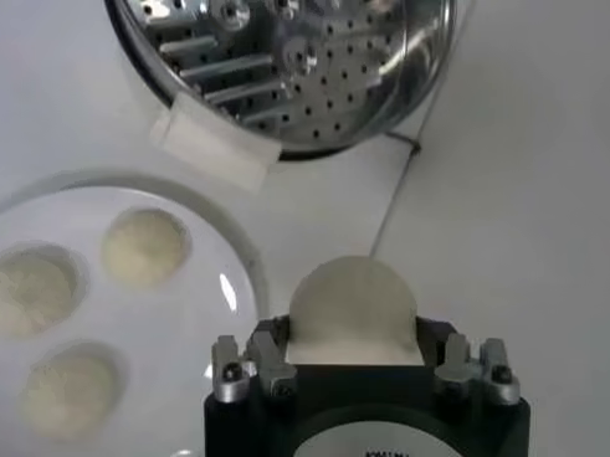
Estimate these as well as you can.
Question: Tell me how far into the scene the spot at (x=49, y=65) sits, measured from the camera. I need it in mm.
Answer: 450 mm, roughly.

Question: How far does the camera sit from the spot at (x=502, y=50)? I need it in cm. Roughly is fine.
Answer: It's roughly 69 cm from the lens.

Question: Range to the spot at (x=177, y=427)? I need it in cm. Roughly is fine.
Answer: Close to 47 cm.

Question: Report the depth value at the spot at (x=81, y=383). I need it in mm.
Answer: About 438 mm from the camera.

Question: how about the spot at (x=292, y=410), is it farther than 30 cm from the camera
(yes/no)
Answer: no

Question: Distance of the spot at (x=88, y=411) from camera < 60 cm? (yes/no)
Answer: yes

